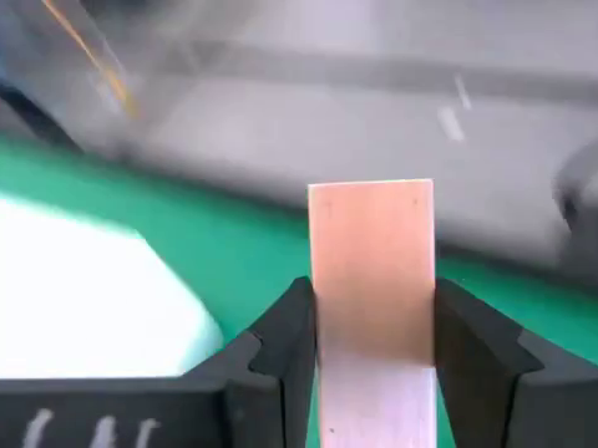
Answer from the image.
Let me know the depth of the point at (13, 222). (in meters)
Roughly 0.310m

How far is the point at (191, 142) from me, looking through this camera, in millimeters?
Roughly 1773mm

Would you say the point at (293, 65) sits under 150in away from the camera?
Yes

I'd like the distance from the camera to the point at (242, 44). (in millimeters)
Roughly 2076mm

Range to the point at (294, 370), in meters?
Roughly 0.072m

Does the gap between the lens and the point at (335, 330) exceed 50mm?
Yes

